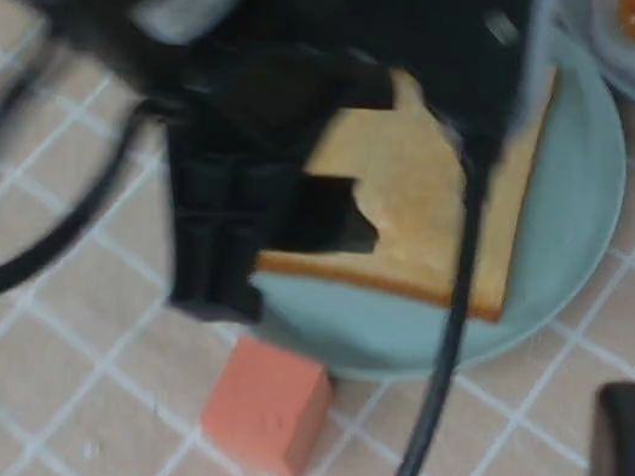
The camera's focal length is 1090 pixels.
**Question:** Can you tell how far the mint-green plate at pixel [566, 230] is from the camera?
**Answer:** About 441 mm

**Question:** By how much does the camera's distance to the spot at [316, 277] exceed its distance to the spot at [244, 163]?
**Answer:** About 146 mm

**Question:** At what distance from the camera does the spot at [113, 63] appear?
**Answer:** About 274 mm

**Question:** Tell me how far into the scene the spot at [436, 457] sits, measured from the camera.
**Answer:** About 413 mm

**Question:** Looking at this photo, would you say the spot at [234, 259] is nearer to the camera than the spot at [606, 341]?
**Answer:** Yep

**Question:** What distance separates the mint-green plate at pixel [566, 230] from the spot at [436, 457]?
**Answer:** About 106 mm

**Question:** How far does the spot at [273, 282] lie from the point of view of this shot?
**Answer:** About 452 mm

